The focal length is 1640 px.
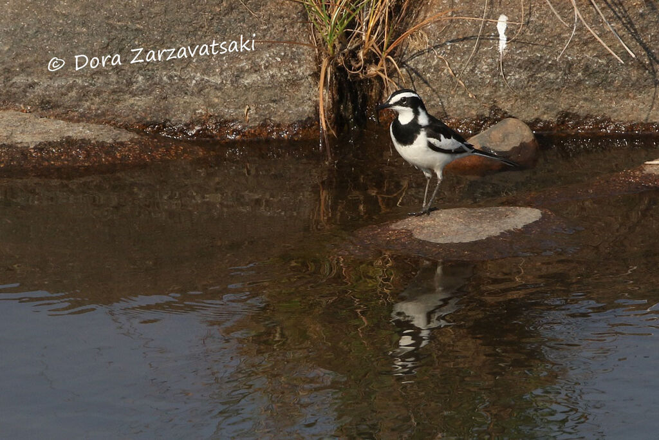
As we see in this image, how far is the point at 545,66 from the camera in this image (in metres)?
15.0

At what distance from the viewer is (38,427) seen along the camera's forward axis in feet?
21.6

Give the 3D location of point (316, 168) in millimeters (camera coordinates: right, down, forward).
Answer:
(-104, -428, 13602)

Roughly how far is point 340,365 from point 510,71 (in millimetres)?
7961

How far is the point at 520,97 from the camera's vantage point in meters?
15.1

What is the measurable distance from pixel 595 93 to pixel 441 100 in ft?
4.67

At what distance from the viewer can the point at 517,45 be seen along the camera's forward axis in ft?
48.9

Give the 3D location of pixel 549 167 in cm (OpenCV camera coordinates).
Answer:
(183, -44, 1360)

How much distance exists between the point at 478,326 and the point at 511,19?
723 centimetres

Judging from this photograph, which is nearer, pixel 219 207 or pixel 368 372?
pixel 368 372

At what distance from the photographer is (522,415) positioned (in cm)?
675

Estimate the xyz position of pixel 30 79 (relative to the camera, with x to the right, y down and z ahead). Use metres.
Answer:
(-2.60, -1.22, 14.25)

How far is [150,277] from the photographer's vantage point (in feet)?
30.7

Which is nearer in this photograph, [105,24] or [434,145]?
[434,145]

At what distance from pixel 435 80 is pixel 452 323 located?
280 inches

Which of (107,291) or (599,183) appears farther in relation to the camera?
(599,183)

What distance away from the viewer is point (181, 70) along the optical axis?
576 inches

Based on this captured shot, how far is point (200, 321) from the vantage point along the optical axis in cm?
836

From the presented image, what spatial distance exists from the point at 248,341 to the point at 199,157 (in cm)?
605

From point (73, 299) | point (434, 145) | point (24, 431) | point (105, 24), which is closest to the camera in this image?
point (24, 431)

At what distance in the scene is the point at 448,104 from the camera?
50.0 ft

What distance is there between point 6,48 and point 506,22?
4.50 metres

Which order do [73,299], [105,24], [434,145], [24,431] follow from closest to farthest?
[24,431], [73,299], [434,145], [105,24]
